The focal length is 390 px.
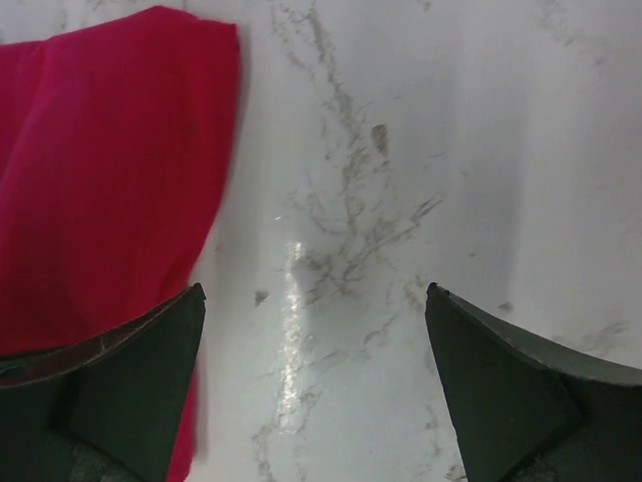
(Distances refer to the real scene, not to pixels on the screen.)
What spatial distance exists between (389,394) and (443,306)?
0.08 meters

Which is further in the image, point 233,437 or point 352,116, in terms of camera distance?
point 233,437

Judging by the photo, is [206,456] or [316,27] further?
[206,456]

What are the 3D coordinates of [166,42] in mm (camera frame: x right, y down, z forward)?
(-74, -97, 189)

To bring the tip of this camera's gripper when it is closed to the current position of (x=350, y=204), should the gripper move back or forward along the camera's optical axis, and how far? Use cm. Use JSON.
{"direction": "forward", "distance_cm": 4.1}

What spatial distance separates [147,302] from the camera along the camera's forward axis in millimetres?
200

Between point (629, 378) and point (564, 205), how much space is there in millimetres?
117

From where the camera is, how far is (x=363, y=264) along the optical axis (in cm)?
19.0

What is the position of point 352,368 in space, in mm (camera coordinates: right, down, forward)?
(17, 62, 193)

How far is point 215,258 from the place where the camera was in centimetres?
21.2

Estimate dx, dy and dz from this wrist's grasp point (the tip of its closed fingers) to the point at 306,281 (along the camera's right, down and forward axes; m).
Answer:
(-0.004, -0.001, 0.049)

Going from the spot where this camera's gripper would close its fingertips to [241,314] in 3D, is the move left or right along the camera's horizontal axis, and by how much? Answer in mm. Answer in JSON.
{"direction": "left", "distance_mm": 40}

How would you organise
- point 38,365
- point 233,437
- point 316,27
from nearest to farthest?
point 38,365, point 316,27, point 233,437

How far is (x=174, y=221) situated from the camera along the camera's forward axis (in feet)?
0.65

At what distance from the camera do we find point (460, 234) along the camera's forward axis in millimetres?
177

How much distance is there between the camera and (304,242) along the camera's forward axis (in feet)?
0.65

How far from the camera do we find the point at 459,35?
17.3 centimetres

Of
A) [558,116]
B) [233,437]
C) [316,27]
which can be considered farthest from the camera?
[233,437]

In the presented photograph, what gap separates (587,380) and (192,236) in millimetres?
181

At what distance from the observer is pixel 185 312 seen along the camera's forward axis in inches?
5.00

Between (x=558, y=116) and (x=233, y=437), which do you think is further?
(x=233, y=437)

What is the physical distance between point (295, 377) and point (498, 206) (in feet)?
0.42

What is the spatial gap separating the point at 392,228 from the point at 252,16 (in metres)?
0.13

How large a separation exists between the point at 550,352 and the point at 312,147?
14.1 centimetres

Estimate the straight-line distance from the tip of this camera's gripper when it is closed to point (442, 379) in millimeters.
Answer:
53

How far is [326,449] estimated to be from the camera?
0.20m

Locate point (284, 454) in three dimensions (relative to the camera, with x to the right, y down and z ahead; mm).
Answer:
(-18, 112, 206)
